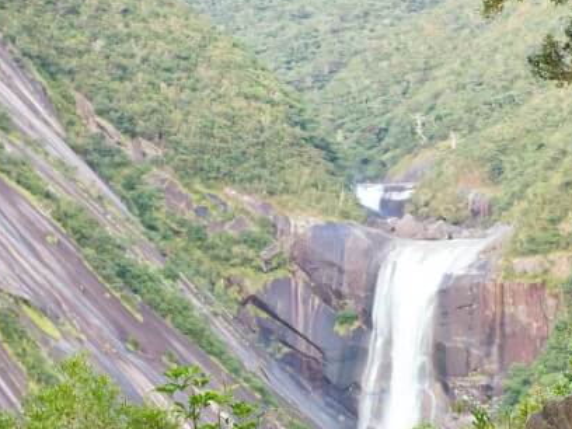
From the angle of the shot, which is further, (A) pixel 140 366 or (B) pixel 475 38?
(B) pixel 475 38

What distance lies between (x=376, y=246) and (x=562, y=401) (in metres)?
31.8

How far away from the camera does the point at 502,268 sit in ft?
105

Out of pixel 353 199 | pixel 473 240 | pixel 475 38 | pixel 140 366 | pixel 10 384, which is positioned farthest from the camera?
pixel 475 38

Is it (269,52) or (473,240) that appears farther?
(269,52)

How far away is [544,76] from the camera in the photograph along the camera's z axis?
33.5 feet

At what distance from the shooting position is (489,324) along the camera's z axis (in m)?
32.0

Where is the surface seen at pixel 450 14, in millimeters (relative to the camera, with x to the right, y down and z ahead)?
(8202, -9958, 57293)

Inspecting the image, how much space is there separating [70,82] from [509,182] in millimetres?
16029

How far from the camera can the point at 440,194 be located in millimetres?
40686

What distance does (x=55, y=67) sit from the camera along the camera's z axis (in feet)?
140

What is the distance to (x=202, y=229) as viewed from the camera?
39062mm

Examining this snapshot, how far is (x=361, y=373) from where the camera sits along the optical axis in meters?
34.5

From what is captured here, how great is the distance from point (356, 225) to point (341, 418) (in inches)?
300

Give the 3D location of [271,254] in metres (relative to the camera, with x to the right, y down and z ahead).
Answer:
(-0.45, 1.31, 38.13)

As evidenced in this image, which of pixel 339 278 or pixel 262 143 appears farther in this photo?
pixel 262 143

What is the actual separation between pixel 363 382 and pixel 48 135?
1205cm

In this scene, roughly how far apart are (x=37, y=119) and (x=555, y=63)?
28686 mm

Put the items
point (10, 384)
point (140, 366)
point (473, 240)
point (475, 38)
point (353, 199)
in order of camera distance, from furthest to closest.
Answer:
point (475, 38) → point (353, 199) → point (473, 240) → point (140, 366) → point (10, 384)

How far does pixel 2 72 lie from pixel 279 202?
9967 mm

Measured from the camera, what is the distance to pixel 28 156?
31803 millimetres

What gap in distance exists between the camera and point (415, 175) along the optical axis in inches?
1740

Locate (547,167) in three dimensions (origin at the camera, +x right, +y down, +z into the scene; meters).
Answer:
(8.40, -1.53, 36.54)
